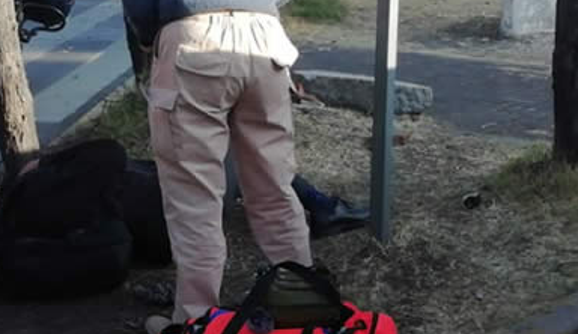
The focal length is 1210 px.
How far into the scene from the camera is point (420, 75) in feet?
28.6

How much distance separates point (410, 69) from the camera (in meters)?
8.97

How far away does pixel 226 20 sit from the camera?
384 centimetres

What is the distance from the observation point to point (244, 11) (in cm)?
388

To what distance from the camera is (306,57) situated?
955 centimetres

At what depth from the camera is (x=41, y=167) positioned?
14.9 feet

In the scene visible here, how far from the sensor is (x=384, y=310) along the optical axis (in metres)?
4.29

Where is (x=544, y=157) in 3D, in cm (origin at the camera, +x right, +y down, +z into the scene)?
(116, -5, 553)

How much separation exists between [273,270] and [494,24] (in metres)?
7.76

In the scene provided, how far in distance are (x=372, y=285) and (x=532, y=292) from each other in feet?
1.89

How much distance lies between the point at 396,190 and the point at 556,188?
0.73 meters

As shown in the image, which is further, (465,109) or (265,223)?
(465,109)

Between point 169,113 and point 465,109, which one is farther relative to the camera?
point 465,109

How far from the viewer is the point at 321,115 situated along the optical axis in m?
7.02

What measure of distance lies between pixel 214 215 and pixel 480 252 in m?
1.32

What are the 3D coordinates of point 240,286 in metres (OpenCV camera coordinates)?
(-0.18, 0.45, 4.56)

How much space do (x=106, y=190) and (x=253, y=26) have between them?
3.20 feet

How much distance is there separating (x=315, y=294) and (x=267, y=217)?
1.99 feet

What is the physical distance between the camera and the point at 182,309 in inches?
154

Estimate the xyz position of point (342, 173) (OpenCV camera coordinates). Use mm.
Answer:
(259, 32, 5891)
